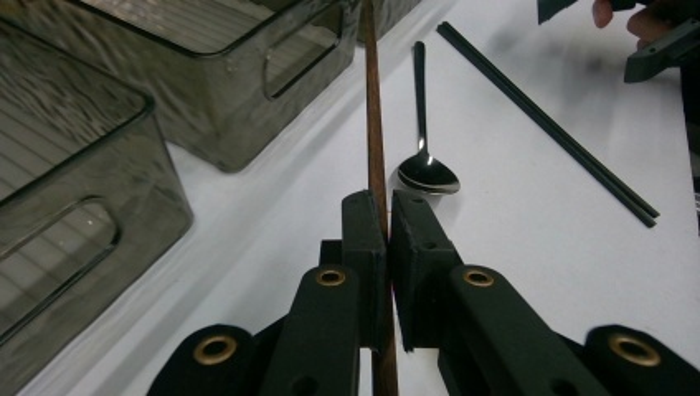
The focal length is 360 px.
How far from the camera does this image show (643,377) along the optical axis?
0.050 metres

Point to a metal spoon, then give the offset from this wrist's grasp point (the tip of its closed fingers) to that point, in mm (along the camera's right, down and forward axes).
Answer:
(425, 169), offset (35, -23, 103)

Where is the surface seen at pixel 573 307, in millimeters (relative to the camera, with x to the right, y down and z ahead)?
(116, 57, 183)

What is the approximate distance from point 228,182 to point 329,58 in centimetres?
11.0

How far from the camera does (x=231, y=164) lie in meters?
0.203

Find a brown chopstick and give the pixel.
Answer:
(373,124)

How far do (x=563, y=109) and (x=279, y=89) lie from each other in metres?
0.226

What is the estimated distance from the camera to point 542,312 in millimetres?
179

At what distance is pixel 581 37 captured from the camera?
0.363 meters

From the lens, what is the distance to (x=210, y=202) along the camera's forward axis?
19.5 cm

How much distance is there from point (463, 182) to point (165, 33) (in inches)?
10.03

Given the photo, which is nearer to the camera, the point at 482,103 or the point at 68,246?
the point at 68,246

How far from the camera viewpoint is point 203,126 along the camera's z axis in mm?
182

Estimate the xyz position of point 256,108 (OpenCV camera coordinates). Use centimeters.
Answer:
(-4.9, -4.8, 19.2)

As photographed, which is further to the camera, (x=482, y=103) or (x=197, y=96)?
(x=482, y=103)

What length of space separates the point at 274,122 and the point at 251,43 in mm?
60

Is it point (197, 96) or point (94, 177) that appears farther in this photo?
point (197, 96)

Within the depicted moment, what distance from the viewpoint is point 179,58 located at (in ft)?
0.493

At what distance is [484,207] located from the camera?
0.215 metres
